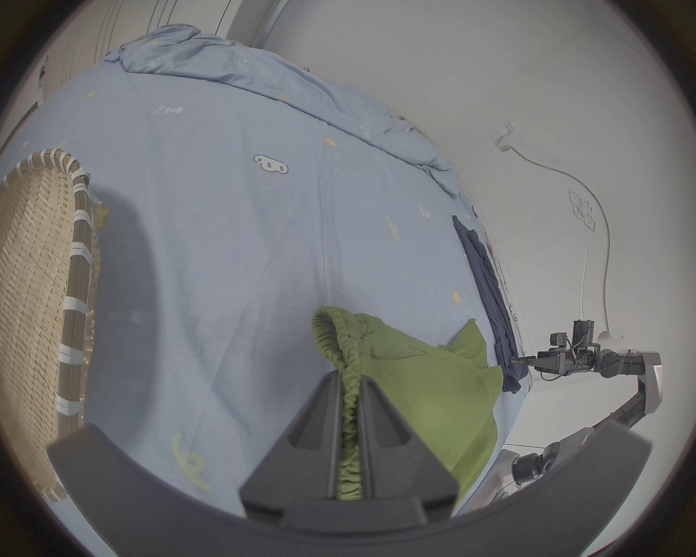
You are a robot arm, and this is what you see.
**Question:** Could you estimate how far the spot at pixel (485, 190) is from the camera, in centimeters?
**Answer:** It's 91.5 centimeters away.

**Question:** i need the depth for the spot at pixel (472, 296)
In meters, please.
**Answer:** The spot at pixel (472, 296) sits about 0.462 meters away.

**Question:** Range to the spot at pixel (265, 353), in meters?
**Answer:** Looks like 0.148 meters.

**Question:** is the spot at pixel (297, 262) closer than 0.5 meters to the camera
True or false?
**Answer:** True.

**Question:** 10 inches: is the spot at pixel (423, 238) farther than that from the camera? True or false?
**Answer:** True.

